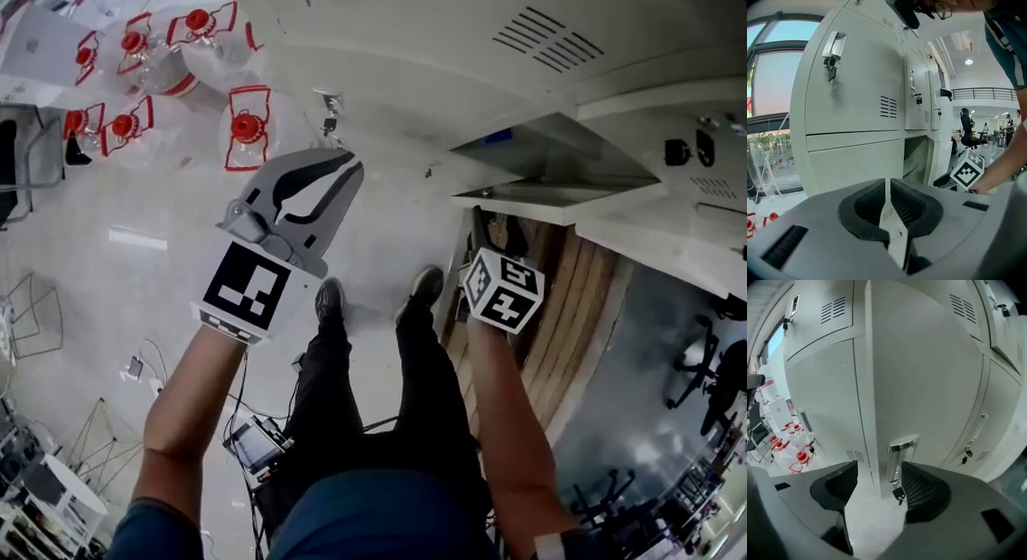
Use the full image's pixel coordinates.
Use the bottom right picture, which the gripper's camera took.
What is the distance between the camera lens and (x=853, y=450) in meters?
0.259

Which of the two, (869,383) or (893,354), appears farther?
(869,383)

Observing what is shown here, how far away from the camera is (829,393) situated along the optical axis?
0.175 metres

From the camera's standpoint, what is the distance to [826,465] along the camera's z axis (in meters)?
0.350

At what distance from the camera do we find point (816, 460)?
378 millimetres

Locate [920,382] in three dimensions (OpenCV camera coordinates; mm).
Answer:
(68, -74, 154)

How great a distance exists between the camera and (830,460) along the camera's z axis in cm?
31.6

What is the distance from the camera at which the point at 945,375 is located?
0.141 meters

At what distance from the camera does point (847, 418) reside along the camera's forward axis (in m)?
0.205

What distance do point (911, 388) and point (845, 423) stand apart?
188mm

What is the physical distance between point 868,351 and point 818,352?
0.133 m

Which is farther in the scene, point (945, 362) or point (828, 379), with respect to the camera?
point (828, 379)

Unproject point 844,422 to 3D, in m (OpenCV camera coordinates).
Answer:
(-0.118, 0.007, 0.212)

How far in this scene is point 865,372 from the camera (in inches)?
5.95

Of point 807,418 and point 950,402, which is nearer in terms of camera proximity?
point 950,402

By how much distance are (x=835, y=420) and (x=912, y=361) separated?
241 mm

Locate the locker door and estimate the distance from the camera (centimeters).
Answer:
[920, 389], 15.9 centimeters

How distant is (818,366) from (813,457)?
55.4cm
